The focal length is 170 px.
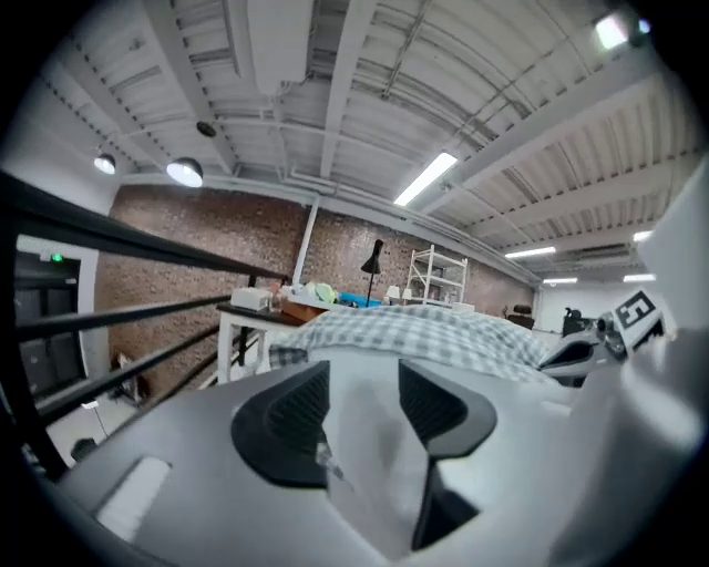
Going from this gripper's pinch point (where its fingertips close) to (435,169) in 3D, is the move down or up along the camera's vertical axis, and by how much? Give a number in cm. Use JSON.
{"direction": "up", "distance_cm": 125.3}

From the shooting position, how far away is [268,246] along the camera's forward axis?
2.716 meters

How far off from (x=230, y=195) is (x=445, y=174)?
149.90 inches

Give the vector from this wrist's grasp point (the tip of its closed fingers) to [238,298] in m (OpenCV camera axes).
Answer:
(-0.584, 0.034, 0.591)

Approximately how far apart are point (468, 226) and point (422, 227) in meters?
1.211

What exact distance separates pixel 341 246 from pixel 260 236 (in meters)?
1.481

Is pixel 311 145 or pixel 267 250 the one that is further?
pixel 267 250

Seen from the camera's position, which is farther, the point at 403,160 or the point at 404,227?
the point at 404,227

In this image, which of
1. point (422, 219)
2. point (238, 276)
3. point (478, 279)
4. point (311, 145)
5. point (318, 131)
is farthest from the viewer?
point (478, 279)

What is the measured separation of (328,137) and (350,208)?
1463mm

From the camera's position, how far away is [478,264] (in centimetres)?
385.2

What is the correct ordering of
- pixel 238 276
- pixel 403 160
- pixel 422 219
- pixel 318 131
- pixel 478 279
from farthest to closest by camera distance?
pixel 478 279 → pixel 422 219 → pixel 238 276 → pixel 403 160 → pixel 318 131

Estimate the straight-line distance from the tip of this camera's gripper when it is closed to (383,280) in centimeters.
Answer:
315.6

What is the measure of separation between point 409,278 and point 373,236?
1.101 metres

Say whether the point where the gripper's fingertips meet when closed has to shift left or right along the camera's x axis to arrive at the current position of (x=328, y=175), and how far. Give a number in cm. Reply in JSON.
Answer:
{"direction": "left", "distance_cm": 49.6}

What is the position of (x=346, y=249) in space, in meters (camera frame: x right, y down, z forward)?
(-0.234, -0.568, 3.062)

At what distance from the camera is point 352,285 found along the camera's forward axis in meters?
3.068

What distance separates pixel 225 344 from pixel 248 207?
2.934m

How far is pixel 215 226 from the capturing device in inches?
96.42

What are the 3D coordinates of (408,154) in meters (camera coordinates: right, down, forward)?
(0.702, -1.796, 2.003)

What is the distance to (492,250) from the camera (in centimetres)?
343.3

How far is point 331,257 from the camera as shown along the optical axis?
9.797ft

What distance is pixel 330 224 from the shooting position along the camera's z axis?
118.07 inches

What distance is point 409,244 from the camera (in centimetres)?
340.9

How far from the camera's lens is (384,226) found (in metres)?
3.278

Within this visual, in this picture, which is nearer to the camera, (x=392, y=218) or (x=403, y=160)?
(x=403, y=160)

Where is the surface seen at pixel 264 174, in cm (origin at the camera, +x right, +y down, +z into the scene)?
(-187.5, -210.4, 273.3)
